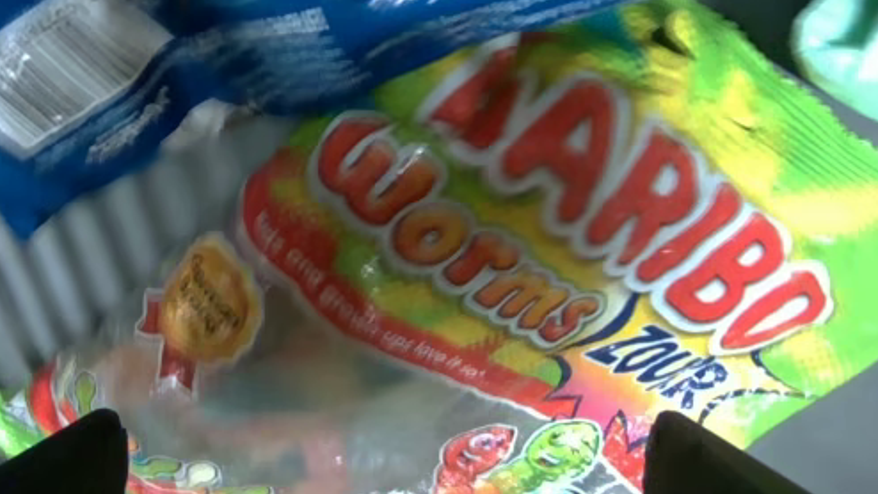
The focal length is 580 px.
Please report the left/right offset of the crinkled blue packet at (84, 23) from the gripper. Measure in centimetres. 4.5 cm to the left
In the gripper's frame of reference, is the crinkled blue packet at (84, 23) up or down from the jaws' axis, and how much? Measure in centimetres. 6.3 cm up
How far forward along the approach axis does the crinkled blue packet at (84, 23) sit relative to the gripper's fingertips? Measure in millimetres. about 24 mm
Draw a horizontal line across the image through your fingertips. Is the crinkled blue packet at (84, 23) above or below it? above
